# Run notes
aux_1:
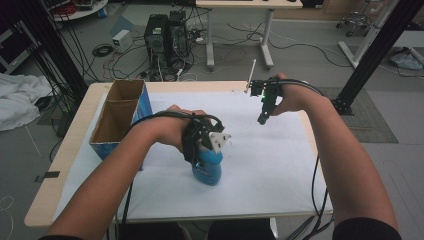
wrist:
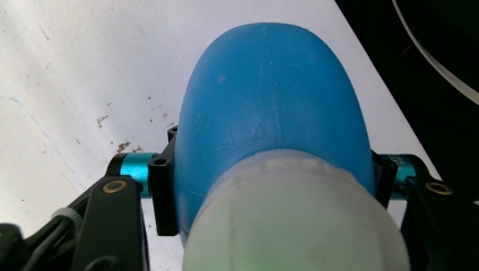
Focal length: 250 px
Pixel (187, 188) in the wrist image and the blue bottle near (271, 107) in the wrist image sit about 4.2 centimetres from each other.
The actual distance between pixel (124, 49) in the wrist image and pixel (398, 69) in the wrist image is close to 32.4 centimetres.
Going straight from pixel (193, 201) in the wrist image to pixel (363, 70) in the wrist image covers 20.2 centimetres.
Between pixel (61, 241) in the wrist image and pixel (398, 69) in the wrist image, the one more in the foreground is pixel (61, 241) in the wrist image.
